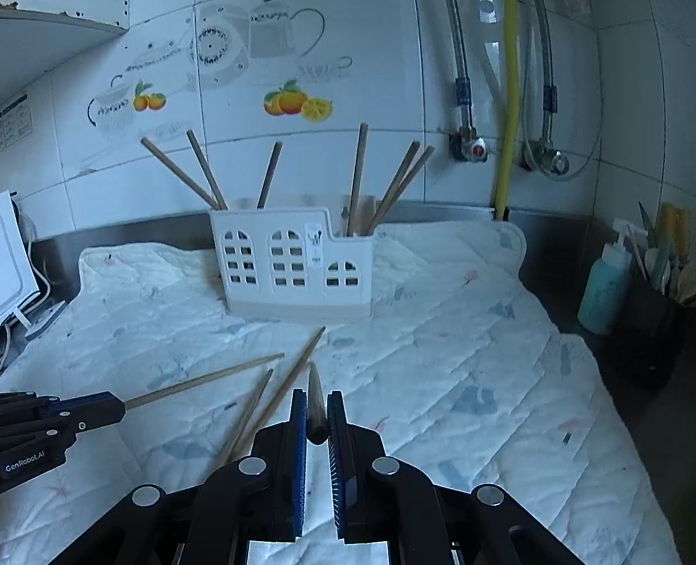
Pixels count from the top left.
camera distance: the surface at (288,454) less than the surface at (67,372)? Yes
How far back from the lens is the surface at (538,140) in centimetres? 44.2 centimetres
Find the distance between the surface at (288,454) and the surface at (229,475). Report lengths in centimetres. 1.7 centimetres
I need to know: is the surface at (72,132) nearer the camera than the surface at (323,500) is? No
Of the two, the surface at (229,475) and the surface at (375,28), which is closest to the camera? The surface at (229,475)
